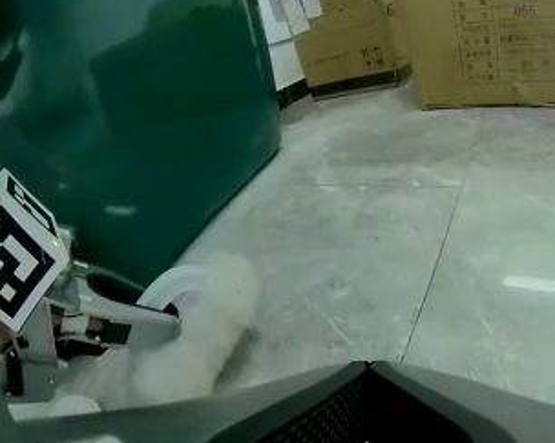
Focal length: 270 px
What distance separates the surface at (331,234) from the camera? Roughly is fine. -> 39 centimetres
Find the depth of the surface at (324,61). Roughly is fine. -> 109 centimetres
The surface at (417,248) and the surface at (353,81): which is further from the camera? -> The surface at (353,81)
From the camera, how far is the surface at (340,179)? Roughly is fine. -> 51 centimetres
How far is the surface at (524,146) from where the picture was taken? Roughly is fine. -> 33 centimetres
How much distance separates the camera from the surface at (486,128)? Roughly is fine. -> 43 centimetres
